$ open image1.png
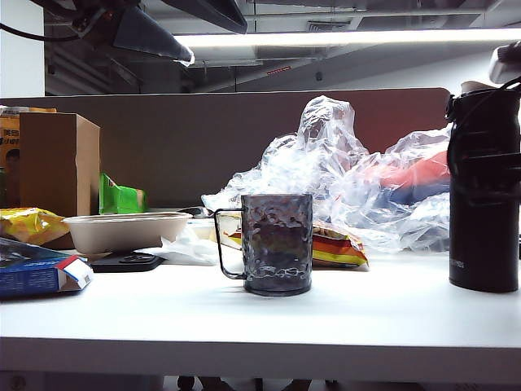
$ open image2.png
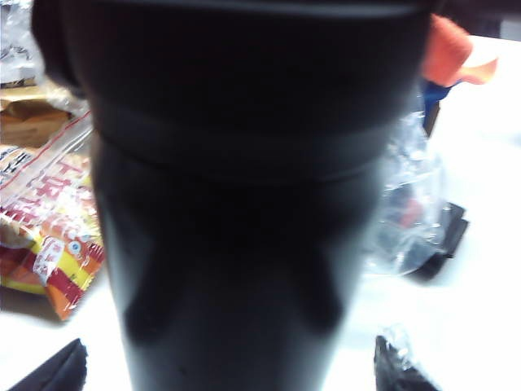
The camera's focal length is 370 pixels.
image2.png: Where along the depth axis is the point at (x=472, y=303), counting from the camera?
Approximately 10.6 in.
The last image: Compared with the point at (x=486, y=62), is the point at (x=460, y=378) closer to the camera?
Yep.
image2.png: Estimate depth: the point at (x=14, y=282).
Approximately 8.9 in.
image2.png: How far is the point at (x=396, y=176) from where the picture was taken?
Approximately 9.1 in.
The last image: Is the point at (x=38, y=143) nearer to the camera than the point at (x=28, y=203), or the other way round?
The point at (x=28, y=203).
